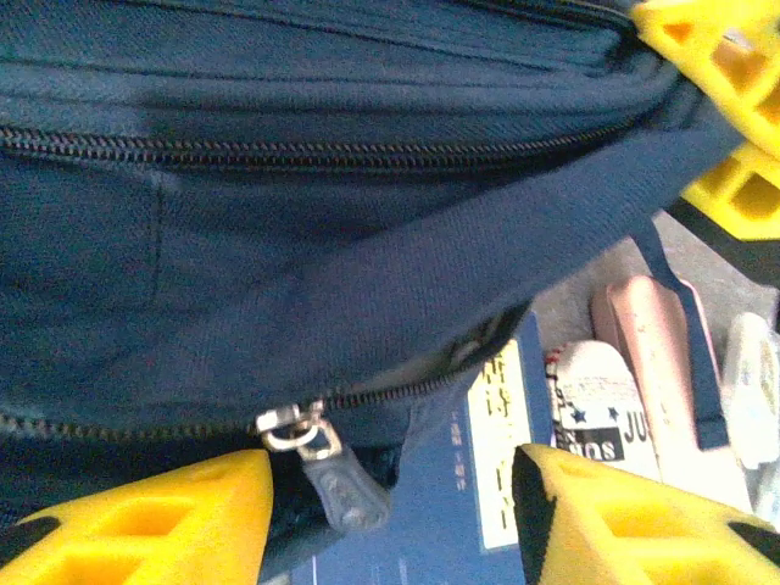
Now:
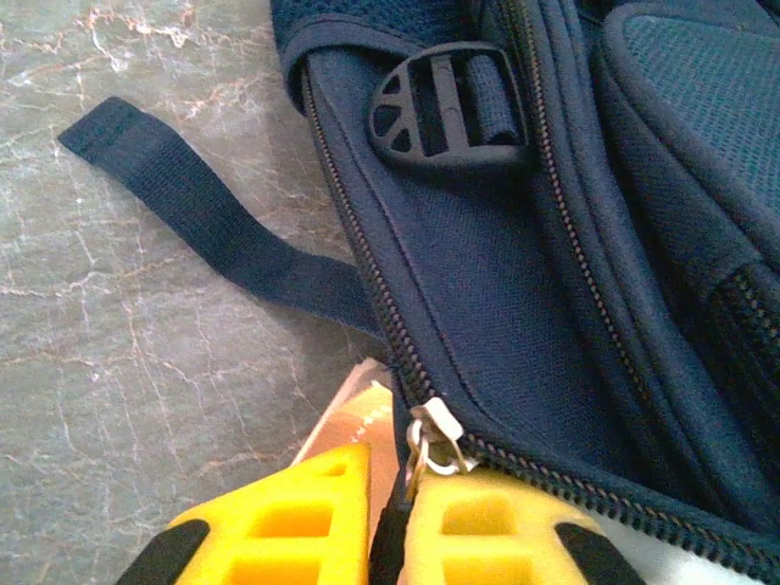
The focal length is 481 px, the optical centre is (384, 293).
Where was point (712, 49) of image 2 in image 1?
out of view
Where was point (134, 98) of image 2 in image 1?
out of view
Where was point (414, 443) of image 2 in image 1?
moved
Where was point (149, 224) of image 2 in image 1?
out of view
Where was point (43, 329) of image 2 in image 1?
out of view
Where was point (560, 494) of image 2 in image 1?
on the gripper
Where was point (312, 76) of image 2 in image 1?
out of view
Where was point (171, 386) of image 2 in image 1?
out of view
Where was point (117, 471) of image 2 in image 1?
out of view
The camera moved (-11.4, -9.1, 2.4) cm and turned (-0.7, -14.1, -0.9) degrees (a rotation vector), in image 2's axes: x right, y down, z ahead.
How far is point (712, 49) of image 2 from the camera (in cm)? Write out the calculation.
Same point in image 1: out of view, so can't triangulate
Depth by eye ≈ 12.0 cm
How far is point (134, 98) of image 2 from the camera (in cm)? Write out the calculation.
Same point in image 1: out of view, so can't triangulate
Depth by eye ≈ 18.1 cm
